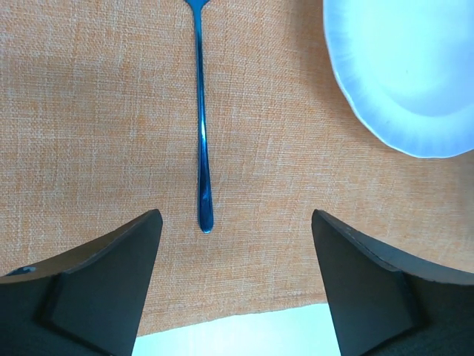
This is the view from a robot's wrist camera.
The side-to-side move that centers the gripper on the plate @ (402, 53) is 13.3 cm right.
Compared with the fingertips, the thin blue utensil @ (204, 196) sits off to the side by 2.4 cm left.
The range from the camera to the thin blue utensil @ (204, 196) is 21.5 cm.
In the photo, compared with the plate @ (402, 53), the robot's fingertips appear lower.
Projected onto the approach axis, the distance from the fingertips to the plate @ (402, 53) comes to 14.6 cm.
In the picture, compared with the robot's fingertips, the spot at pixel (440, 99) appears higher.
